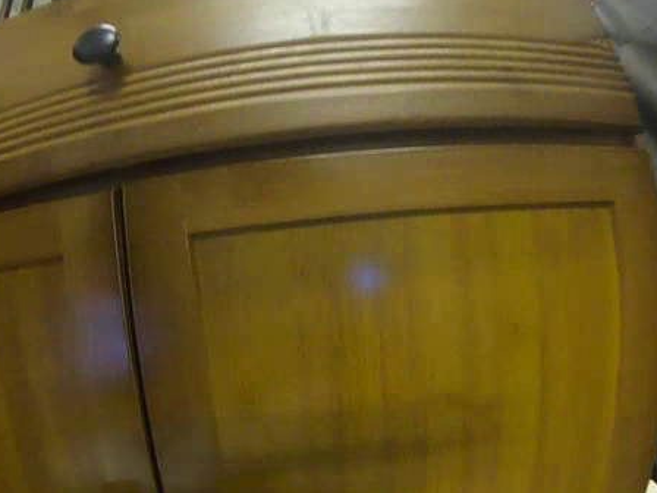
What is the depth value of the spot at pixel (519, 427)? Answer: 204 mm
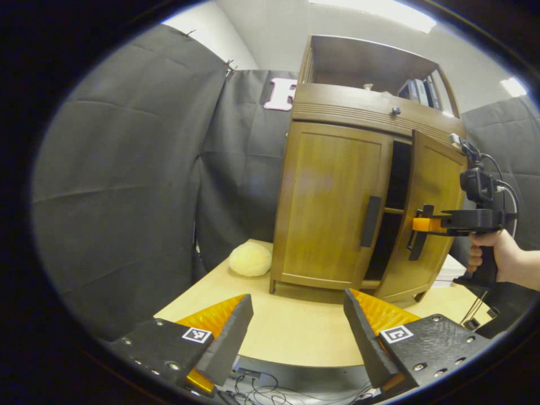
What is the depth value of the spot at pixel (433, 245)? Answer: 372 mm
